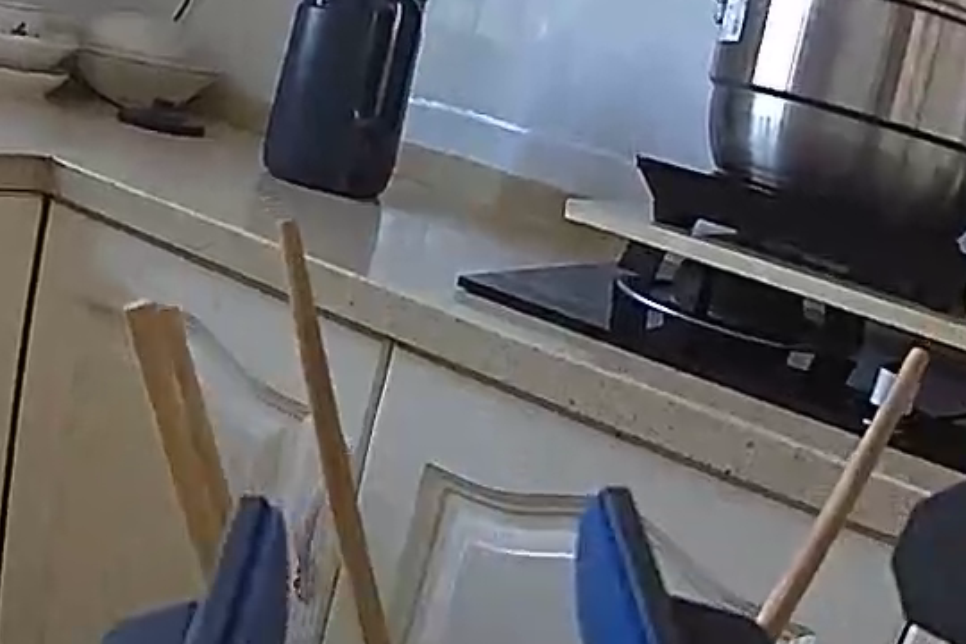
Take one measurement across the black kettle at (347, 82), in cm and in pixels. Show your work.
Actual size ≈ 14.0 cm
Opposite edges: (281, 68), (409, 96)
Size in the image = √((409 - 281)² + (96 - 68)²) = 131 px
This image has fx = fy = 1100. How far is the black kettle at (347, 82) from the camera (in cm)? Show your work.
Depth = focal length · actual size / size in the image = 1100 · 14.0 / 131 = 117.6 cm
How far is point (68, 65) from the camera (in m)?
1.465
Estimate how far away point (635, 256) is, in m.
1.016
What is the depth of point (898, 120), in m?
0.806
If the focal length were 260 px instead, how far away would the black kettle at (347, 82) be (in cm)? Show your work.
Depth = focal length · actual size / size in the image = 260 · 14.0 / 131 = 27.8 cm
